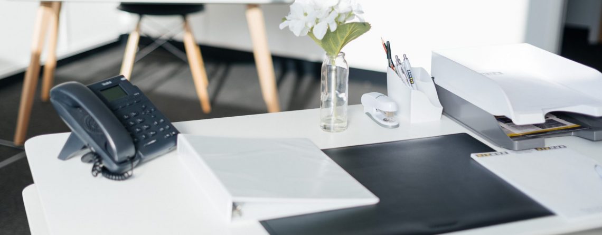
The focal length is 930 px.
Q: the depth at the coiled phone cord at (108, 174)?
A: 1.586 m
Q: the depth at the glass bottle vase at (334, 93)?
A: 1.804 m
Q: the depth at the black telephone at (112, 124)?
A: 1.607 m
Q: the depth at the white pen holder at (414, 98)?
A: 1.852 m
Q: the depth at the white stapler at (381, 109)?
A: 1.841 m
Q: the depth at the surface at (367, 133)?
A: 1.808 m
